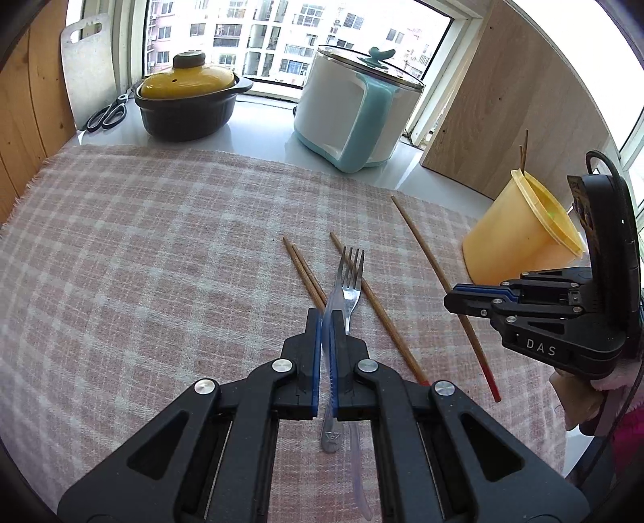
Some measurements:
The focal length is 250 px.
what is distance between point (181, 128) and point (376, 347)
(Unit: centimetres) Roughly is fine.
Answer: They're about 35 cm apart.
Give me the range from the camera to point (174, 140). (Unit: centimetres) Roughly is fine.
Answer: Maybe 27 cm.
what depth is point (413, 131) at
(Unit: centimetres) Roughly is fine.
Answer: I'd say 46 cm.
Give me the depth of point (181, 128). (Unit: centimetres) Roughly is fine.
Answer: Depth: 26 cm.
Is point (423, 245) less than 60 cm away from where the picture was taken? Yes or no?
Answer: yes
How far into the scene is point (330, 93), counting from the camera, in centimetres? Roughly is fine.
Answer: Estimated at 26 cm.
